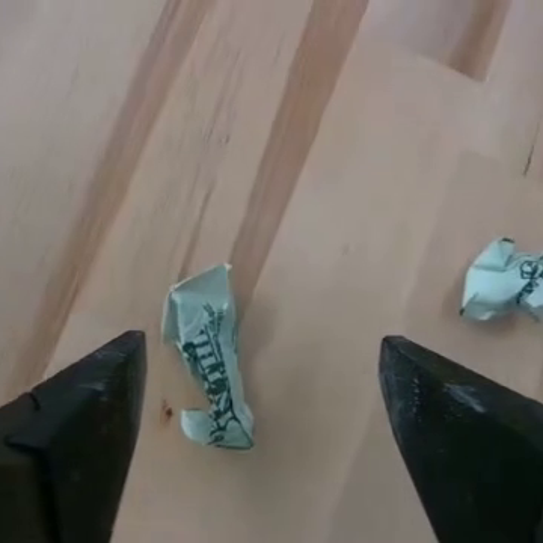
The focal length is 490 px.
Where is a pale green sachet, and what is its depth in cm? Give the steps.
Position in the image: (201, 306)
Edges: (193, 278), (218, 445)
Size in the image = sqrt((218 - 193)^2 + (445 - 278)^2) = 169 px
True size ≈ 4.5 cm
Distance from the camera = focal length * true size / size in the image = 490 * 4.5 / 169 = 13.0 cm
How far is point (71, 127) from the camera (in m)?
0.14
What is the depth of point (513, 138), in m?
0.15
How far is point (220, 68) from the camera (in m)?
0.14
